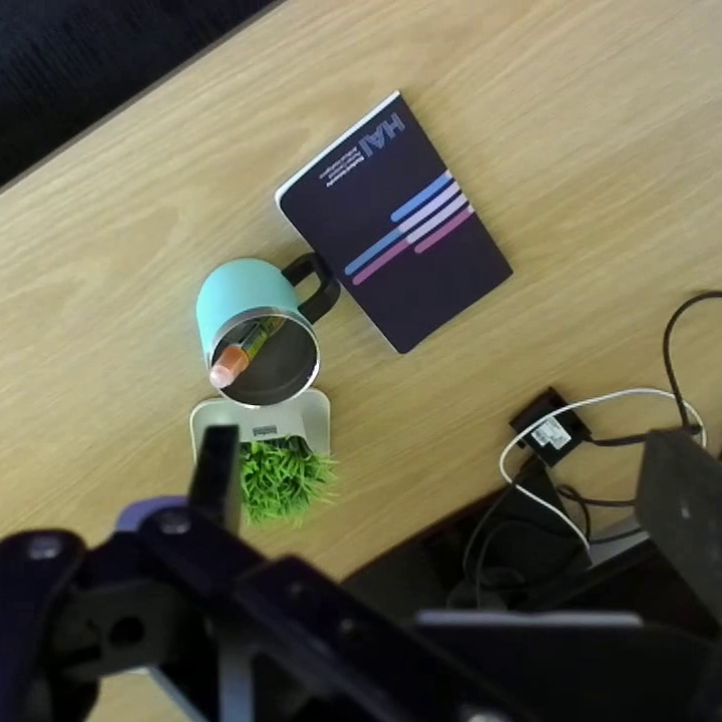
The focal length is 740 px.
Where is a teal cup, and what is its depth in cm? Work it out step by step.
Position in the image: (247, 292)
Edge pixels: (264, 260), (275, 402)
Size in the image = √((275 - 264)² + (402 - 260)²) = 142 px
True size ≈ 12.4 cm
Distance from the camera = focal length · true size / size in the image = 740 · 12.4 / 142 = 64.6 cm
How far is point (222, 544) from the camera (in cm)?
11.1
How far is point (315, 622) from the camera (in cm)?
8.7
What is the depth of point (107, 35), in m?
1.196
